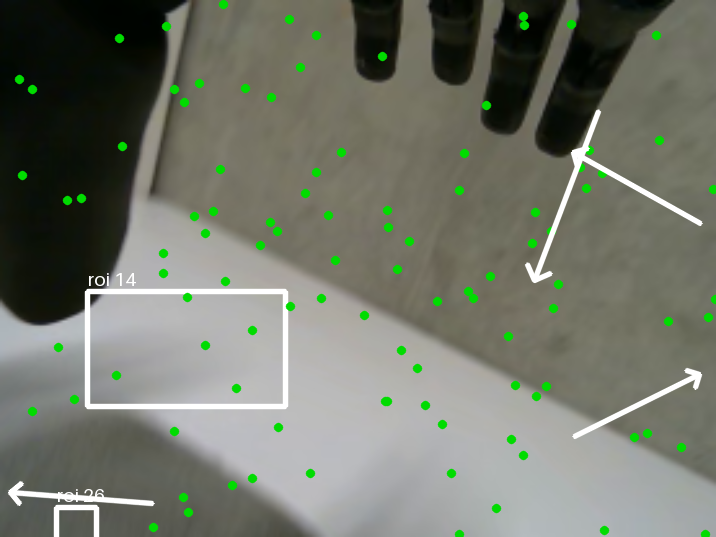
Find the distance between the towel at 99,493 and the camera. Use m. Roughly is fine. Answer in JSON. {"answer_m": 0.30}
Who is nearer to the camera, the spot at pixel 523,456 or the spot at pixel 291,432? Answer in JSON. {"answer": "spot at pixel 291,432"}
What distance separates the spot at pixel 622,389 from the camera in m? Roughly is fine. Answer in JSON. {"answer_m": 0.61}
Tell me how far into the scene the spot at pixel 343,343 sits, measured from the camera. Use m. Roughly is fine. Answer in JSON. {"answer_m": 0.61}
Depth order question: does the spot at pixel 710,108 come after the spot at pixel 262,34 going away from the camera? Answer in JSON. {"answer": false}
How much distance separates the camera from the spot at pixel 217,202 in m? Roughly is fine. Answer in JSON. {"answer_m": 0.90}
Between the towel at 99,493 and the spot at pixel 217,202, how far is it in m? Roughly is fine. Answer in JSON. {"answer_m": 0.66}
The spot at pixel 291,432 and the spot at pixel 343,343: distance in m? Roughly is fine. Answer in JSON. {"answer_m": 0.21}
